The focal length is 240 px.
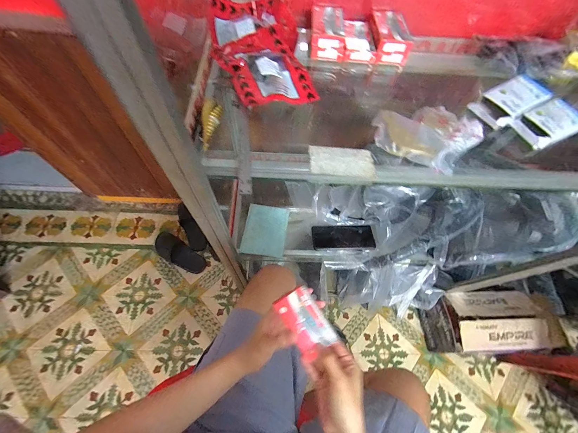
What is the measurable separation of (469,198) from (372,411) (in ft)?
1.844

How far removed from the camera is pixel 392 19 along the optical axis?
0.437 meters

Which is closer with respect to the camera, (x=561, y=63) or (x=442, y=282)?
(x=561, y=63)

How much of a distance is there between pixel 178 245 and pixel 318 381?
2.860 ft

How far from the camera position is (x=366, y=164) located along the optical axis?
339 mm

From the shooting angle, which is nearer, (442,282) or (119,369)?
(119,369)

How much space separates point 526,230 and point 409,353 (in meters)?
0.618

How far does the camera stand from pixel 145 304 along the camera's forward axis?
98.1cm

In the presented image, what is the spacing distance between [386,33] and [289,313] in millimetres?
489

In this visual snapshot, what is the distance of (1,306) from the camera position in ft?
3.028

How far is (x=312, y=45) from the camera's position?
41.6 centimetres

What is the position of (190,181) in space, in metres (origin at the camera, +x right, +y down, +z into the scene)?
(-0.115, -0.042, 0.286)

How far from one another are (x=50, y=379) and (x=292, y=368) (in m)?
0.926

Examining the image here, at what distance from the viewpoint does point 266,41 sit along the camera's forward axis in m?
0.415

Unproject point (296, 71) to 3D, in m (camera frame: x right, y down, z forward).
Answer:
(0.012, -0.236, 0.397)

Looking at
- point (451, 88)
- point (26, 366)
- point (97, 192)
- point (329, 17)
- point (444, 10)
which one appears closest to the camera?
point (329, 17)

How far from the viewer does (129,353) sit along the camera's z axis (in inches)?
35.32

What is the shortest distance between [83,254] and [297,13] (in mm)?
1177

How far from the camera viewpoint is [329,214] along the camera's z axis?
68.4 cm

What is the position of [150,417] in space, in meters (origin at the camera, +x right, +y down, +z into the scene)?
(-0.180, 0.262, 0.317)

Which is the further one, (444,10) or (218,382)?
(444,10)

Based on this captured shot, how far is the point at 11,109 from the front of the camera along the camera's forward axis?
2.031ft

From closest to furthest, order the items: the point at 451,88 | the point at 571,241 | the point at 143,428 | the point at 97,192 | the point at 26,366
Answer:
the point at 143,428 < the point at 571,241 < the point at 451,88 < the point at 26,366 < the point at 97,192
